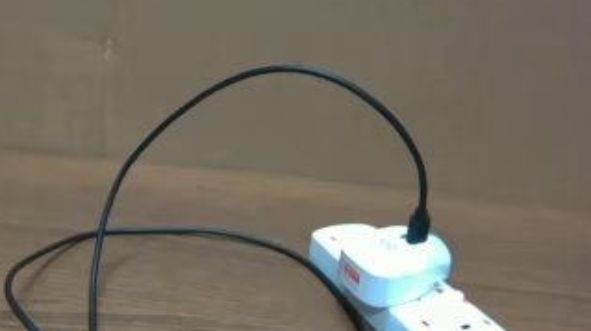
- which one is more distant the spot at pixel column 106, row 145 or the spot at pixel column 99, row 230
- the spot at pixel column 106, row 145
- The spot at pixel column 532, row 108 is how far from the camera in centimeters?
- approximately 61.6 centimetres
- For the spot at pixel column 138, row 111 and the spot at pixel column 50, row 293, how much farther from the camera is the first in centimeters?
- approximately 21.0 centimetres
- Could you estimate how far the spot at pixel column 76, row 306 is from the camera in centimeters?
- approximately 39.5 centimetres
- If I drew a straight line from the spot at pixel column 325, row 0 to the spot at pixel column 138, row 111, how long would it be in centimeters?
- approximately 21.6 centimetres
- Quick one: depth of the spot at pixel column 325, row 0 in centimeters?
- approximately 57.6 centimetres
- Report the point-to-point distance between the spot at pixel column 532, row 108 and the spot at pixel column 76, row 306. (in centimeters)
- approximately 45.7 centimetres
